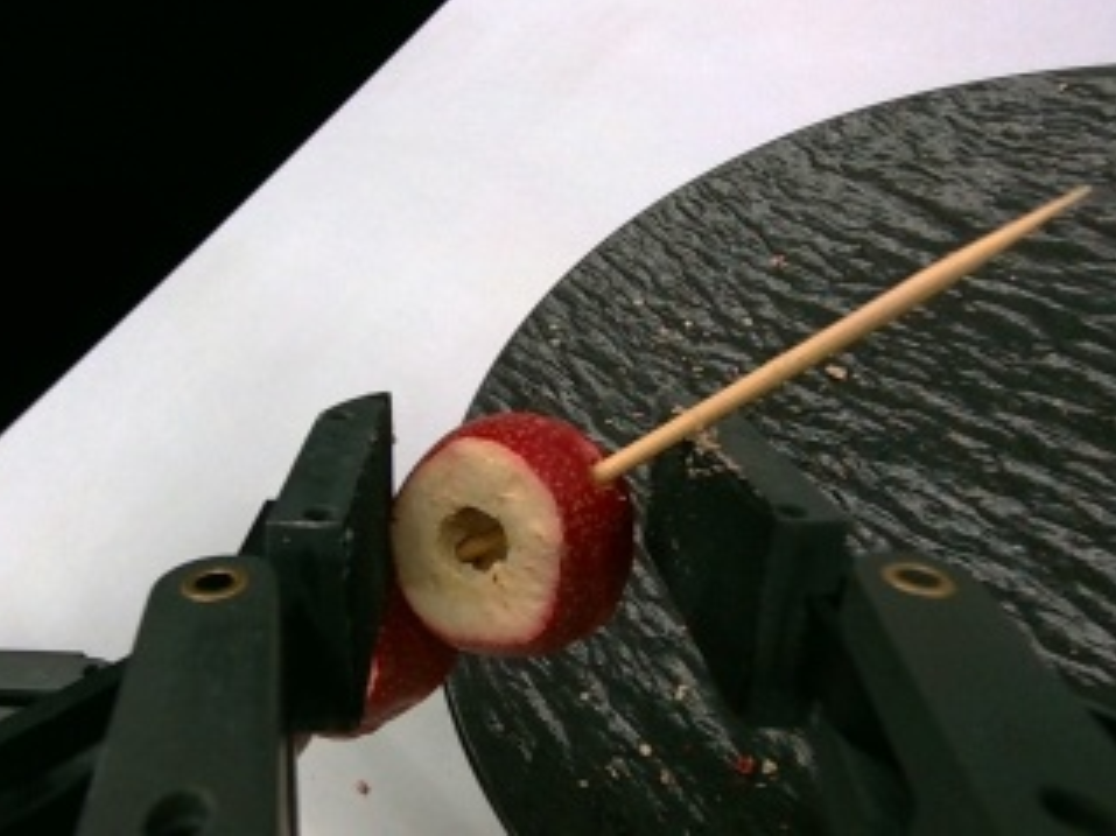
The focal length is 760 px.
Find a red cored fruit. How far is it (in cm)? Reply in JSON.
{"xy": [512, 529], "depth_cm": 8.5}
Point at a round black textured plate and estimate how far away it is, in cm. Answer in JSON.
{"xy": [998, 431], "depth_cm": 14.5}
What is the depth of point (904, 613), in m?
0.064
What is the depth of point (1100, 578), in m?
0.123
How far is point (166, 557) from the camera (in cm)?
28.2
